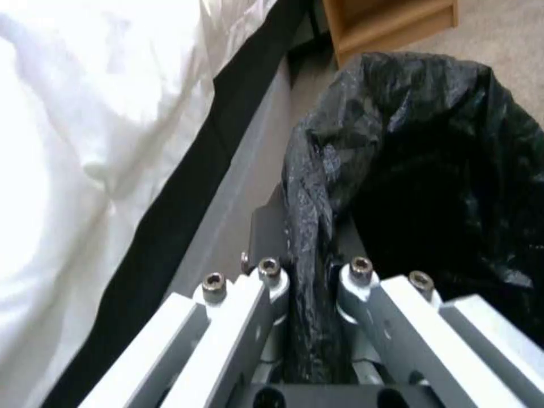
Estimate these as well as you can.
| camera-nearest of the bin at pixel column 447, row 170 and pixel column 164, row 239 | bin at pixel column 447, row 170 |
| nearer of pixel column 86, row 241 and pixel column 144, row 266 | pixel column 86, row 241 |
| estimated 3D distance, the bin at pixel column 447, row 170 to pixel column 389, row 169 (cm) | 4 |
| z offset pixel column 120, row 315 from pixel column 50, row 161 (cm) | 8 |
| more distant: pixel column 203, row 263 or pixel column 389, row 169 | pixel column 203, row 263 |
